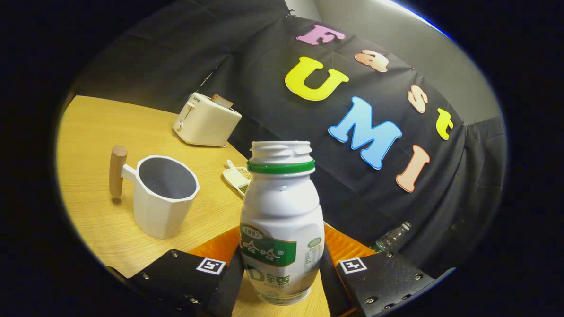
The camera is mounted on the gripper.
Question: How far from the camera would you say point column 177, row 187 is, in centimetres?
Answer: 15.8 centimetres

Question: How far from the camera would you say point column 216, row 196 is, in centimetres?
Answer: 30.4 centimetres

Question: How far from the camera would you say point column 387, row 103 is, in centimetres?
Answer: 66.2 centimetres

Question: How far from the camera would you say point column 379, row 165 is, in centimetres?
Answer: 66.9 centimetres

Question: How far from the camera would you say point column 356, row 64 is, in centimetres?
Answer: 70.1 centimetres

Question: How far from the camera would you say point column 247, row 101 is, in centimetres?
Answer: 82.2 centimetres

